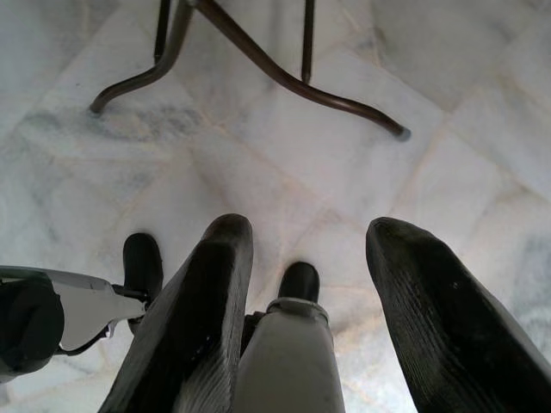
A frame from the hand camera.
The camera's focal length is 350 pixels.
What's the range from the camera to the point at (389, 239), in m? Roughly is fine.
0.08
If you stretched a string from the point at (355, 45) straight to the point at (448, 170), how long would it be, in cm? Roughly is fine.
32
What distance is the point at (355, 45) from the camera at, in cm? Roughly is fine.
72
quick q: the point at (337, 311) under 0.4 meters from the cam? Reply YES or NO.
NO
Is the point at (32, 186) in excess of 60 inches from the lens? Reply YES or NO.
NO
